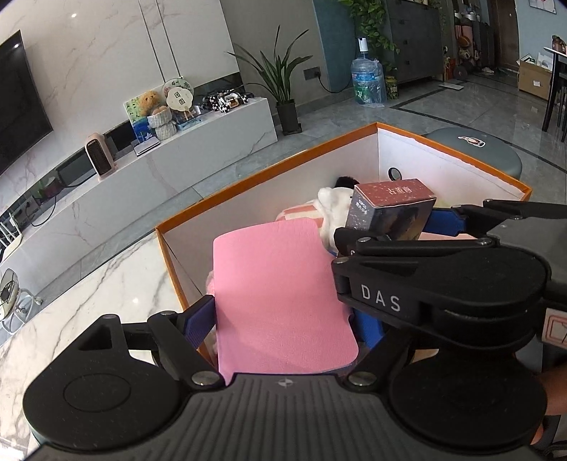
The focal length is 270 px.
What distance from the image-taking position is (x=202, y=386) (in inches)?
2.21

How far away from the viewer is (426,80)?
2.45m

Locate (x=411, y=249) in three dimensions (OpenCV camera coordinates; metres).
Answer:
(0.055, 0.008, 0.105)

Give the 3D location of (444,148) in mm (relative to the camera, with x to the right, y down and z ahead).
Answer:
(176, -91, 245)

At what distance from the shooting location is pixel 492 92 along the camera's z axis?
210.8cm

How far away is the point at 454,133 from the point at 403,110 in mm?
1545

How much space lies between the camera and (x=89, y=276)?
0.40 meters

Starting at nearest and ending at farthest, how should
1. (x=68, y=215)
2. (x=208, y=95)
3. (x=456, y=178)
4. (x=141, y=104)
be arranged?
(x=456, y=178) → (x=68, y=215) → (x=141, y=104) → (x=208, y=95)

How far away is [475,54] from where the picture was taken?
2.89 meters

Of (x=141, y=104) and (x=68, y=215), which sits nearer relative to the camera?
(x=68, y=215)

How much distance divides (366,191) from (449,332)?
10.4cm

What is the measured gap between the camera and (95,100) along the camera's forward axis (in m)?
1.10

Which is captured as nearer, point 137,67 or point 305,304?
point 305,304

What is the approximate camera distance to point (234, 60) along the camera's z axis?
1491mm

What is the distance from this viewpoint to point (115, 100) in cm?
118.6

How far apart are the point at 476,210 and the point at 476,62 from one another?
518.7 cm

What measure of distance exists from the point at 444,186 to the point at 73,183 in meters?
1.77

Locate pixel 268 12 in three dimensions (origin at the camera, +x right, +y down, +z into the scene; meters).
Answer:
(-0.108, -1.547, 1.427)

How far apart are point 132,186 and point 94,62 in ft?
2.64

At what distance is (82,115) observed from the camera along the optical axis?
109.4 centimetres

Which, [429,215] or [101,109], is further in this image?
[101,109]

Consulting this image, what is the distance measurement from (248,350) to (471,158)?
270 mm

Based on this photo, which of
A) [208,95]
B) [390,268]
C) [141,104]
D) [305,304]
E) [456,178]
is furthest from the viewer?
[208,95]
